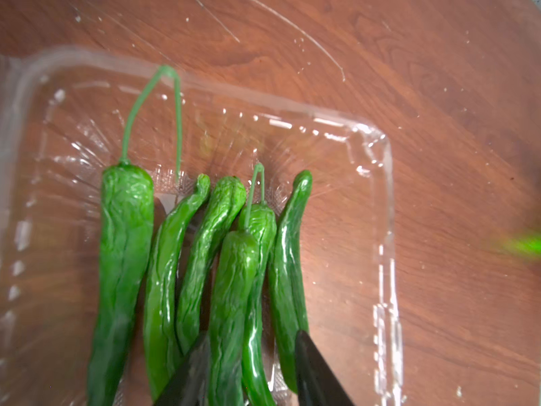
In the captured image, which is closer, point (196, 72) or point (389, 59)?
point (196, 72)

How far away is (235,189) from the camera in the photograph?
0.396ft

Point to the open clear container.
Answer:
(387,210)

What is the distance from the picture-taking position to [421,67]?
21.9 centimetres

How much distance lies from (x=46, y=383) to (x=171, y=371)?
0.180 ft

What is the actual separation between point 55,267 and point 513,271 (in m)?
0.358

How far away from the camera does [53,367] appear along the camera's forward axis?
3.61 inches

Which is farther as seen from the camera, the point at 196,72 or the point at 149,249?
the point at 196,72

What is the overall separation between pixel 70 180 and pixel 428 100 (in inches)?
10.86

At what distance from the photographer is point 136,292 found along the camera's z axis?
9.8cm

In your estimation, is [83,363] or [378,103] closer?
[83,363]

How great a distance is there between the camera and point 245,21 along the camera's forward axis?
15.2 cm

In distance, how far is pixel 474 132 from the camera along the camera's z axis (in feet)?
0.775

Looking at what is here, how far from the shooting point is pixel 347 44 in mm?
187

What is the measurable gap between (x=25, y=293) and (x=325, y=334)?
15.4cm

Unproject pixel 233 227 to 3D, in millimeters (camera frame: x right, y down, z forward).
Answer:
(-20, 12, 119)

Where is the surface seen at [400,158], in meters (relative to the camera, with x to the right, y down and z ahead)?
(0.106, -0.034, 0.194)

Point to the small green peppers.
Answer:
[233,281]

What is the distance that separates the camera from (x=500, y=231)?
0.758 feet
